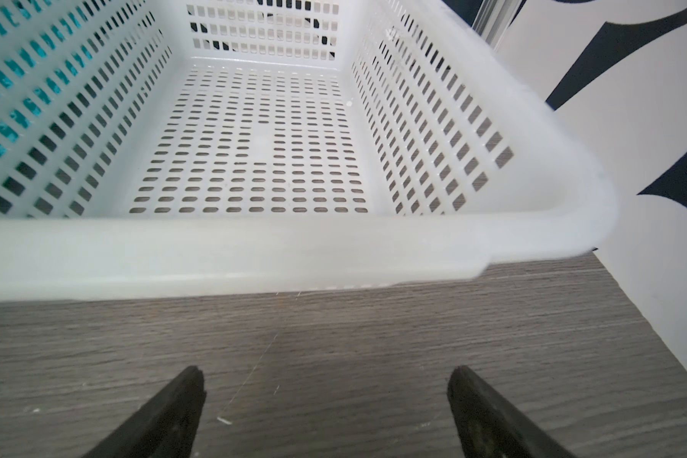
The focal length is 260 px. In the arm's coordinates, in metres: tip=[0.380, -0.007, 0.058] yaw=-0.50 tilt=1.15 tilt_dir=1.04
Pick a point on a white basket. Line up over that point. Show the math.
White basket: pixel (242, 136)
Spot straight below the gripper: (325, 398)
Offset right in the image ≈ -0.081 m
Offset up in the image ≈ 0.185 m
Image right, in the arm's axes = (cos(yaw), sin(yaw)) = (cos(-0.50), sin(-0.50)) = (0.878, -0.479)
Image up, in the arm's axes = (-sin(yaw), cos(yaw)) = (0.479, 0.878)
Move = offset right × image right + offset up × image up = -0.081 × (0.878, -0.479) + 0.185 × (0.479, 0.878) = (0.017, 0.201) m
Goal = tip + move = (0.380, -0.007) + (0.017, 0.201) = (0.397, 0.194) m
Length of the move = √(0.017² + 0.201²) = 0.202 m
Lined up before the move (within 0.02 m)? 0.202 ≥ 0.02, so no
